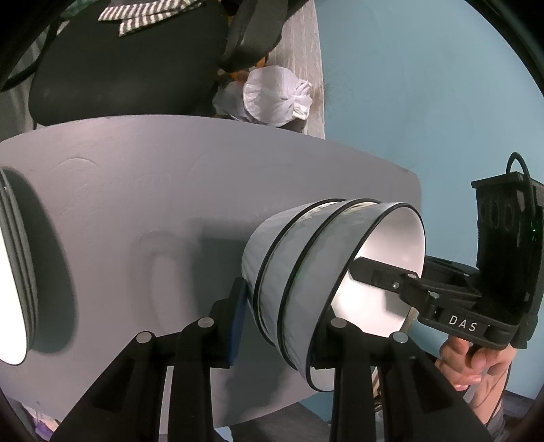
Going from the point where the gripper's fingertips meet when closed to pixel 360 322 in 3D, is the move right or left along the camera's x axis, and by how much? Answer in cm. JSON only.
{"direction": "right", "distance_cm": 6.9}

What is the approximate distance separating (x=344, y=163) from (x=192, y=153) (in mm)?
137

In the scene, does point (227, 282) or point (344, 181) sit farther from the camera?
point (344, 181)

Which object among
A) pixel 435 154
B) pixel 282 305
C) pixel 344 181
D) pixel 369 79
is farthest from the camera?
pixel 369 79

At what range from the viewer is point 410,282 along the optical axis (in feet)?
0.346

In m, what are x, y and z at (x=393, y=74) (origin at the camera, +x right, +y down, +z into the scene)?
(0.256, -0.323, 0.288)

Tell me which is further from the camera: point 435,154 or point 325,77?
point 325,77

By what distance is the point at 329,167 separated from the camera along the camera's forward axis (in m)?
0.176

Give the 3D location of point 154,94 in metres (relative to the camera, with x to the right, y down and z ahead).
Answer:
(-0.199, -0.228, 0.257)

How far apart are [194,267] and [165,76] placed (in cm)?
34.2

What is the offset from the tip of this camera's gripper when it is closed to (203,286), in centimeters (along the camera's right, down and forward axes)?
(-4.7, 0.6, 0.7)

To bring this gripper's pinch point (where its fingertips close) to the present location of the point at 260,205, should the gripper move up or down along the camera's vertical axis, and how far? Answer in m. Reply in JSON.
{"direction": "up", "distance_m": 0.052}

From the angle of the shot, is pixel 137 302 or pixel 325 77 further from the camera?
pixel 325 77

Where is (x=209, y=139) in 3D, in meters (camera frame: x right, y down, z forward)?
(-0.040, -0.057, 0.122)

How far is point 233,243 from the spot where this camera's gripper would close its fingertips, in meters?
0.038

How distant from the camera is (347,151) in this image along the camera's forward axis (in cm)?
18.4

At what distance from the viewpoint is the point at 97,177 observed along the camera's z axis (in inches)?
3.61

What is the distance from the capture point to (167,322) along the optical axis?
128 mm

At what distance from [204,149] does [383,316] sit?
0.562 ft

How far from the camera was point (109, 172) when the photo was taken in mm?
95

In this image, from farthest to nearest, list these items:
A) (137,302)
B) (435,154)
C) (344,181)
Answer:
1. (435,154)
2. (344,181)
3. (137,302)

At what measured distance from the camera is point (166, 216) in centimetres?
11.8

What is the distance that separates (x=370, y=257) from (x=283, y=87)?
0.509 metres

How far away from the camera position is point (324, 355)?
61mm

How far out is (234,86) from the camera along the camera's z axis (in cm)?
47.9

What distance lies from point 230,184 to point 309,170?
0.225 feet
